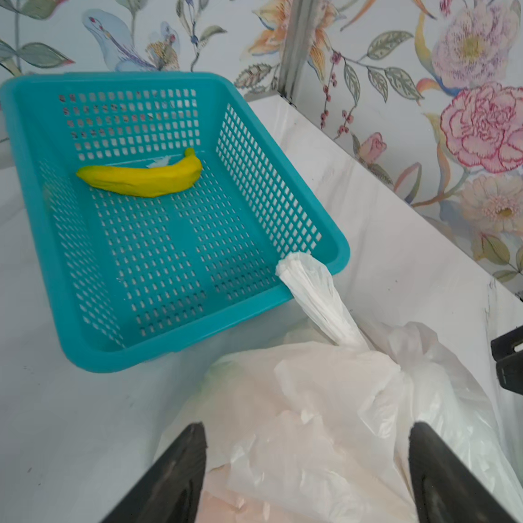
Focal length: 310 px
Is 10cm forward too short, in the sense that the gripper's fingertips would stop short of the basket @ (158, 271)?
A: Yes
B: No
A
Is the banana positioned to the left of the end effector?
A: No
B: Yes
B
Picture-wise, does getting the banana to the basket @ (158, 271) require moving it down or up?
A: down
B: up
A
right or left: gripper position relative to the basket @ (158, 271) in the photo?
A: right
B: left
A
